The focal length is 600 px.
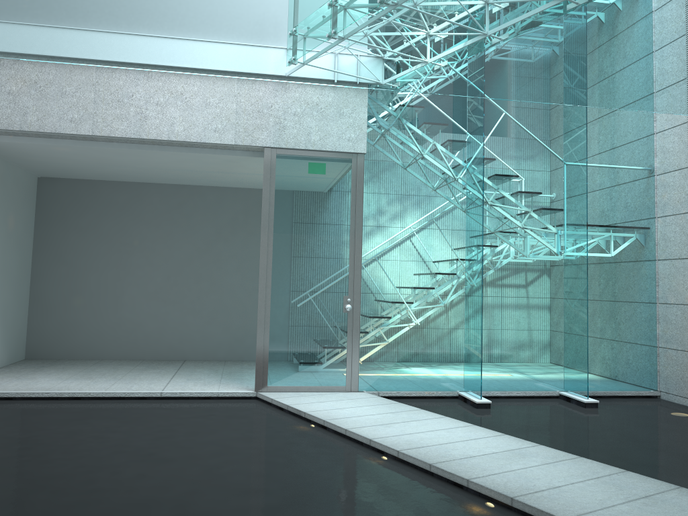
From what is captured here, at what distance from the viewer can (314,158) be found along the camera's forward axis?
16.8 feet

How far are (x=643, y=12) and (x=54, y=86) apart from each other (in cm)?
432

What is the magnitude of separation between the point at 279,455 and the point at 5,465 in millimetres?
1386

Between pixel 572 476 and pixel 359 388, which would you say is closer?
pixel 572 476

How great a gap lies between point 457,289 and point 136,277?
12.0ft

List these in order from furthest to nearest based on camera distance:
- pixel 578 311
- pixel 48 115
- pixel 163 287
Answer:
1. pixel 163 287
2. pixel 578 311
3. pixel 48 115

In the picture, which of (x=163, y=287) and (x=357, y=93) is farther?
(x=163, y=287)

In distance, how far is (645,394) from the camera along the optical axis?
17.9 ft

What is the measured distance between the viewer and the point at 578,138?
17.3ft

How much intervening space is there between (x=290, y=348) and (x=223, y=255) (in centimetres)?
225

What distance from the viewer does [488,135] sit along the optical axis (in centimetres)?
541

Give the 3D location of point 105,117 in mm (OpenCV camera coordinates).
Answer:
(-1943, -977, 4843)

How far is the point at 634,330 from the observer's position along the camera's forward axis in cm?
551

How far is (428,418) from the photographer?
13.4 ft

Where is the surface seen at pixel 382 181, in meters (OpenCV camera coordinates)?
(0.34, -0.49, 5.22)

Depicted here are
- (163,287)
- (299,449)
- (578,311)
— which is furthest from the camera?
(163,287)

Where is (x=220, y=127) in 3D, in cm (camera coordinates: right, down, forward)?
(-103, -92, 499)

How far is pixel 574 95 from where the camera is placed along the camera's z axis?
7.15 ft

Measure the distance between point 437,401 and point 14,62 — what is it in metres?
4.42

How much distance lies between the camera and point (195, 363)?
647 cm

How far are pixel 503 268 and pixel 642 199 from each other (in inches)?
61.1

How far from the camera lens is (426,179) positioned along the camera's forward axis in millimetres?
5284

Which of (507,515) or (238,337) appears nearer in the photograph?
(507,515)
